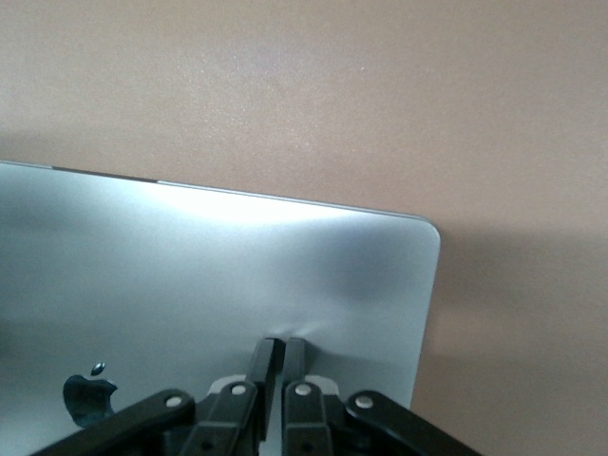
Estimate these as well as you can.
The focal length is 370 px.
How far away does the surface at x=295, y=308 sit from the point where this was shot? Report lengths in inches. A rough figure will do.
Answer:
6 inches, roughly.
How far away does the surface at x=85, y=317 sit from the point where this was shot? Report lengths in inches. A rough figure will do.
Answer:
7 inches, roughly.
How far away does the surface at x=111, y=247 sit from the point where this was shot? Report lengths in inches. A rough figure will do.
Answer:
7 inches, roughly.
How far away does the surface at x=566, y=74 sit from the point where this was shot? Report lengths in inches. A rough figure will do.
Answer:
6 inches, roughly.
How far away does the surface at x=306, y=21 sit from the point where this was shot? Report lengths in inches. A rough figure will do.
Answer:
6 inches, roughly.
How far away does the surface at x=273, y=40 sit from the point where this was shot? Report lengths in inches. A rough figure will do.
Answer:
6 inches, roughly.
